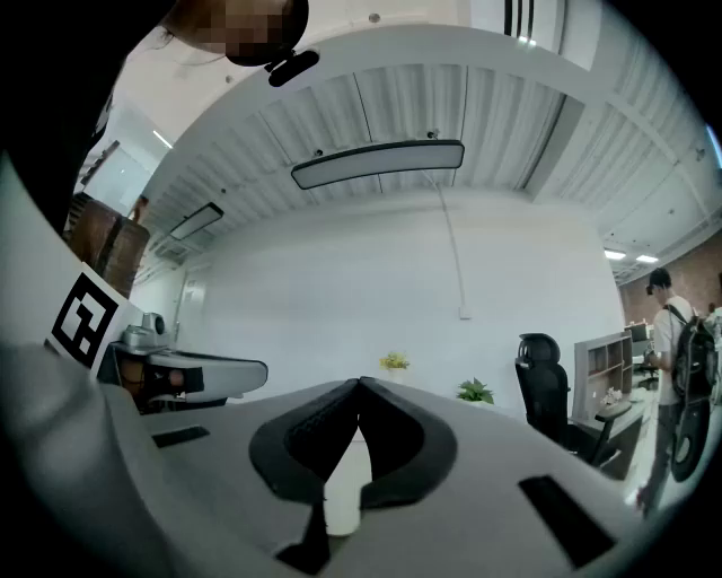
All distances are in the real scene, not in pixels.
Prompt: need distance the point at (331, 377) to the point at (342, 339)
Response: Straight line: 297 millimeters.

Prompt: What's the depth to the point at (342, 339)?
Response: 1232 millimeters.

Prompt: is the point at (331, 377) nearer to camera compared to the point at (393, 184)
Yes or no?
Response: yes

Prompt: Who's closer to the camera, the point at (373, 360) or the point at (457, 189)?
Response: It looks like the point at (373, 360) is nearer.

